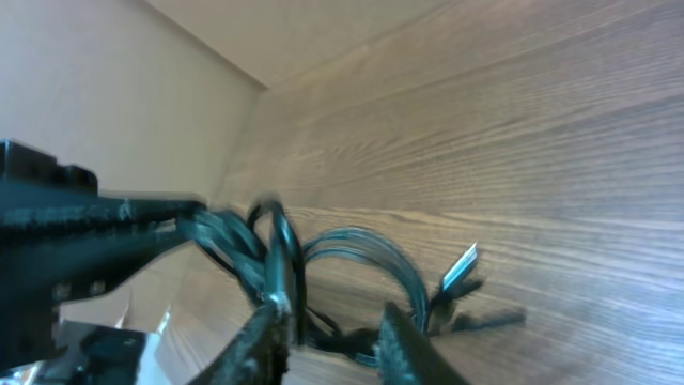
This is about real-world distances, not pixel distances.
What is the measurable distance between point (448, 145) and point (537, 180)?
5.06 inches

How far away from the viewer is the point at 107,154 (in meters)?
0.88

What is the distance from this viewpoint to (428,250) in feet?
1.36

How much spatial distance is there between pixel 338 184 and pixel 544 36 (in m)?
0.36

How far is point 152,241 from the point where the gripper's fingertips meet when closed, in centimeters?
9.1

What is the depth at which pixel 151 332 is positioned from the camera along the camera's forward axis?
3.047ft

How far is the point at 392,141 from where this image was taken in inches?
21.34

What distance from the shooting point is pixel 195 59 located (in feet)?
3.29

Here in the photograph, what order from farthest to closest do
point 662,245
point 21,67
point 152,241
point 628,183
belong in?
point 21,67 → point 628,183 → point 662,245 → point 152,241

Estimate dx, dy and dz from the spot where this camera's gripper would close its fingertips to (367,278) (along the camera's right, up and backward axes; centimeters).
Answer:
(3.8, -8.4, -37.4)

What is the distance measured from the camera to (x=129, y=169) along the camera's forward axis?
2.985 feet

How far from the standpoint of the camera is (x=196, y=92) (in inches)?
39.63

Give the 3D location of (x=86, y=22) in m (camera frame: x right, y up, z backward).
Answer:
(-0.627, 0.415, -0.851)

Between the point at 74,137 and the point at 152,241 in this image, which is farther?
the point at 74,137

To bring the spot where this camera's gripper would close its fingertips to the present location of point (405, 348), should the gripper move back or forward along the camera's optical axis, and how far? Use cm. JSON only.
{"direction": "back", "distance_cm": 2.6}

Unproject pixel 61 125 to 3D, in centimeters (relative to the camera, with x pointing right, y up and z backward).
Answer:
(-66.6, 15.6, -82.4)

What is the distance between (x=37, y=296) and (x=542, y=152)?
0.41 metres

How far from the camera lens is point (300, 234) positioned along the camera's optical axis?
622mm

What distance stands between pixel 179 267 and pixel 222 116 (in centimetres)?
46.2

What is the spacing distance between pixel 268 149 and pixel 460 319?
648 millimetres

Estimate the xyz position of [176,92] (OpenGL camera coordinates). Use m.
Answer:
(-0.458, 0.277, -0.976)

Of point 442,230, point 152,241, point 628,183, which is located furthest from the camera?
point 442,230

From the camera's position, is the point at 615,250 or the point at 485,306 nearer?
the point at 615,250

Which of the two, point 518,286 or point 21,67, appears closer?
point 518,286

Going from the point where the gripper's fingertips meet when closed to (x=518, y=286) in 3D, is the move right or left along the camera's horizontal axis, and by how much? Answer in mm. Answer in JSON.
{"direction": "right", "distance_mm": 171}

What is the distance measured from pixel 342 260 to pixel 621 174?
0.35 m

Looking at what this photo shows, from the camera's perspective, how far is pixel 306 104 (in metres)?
0.82
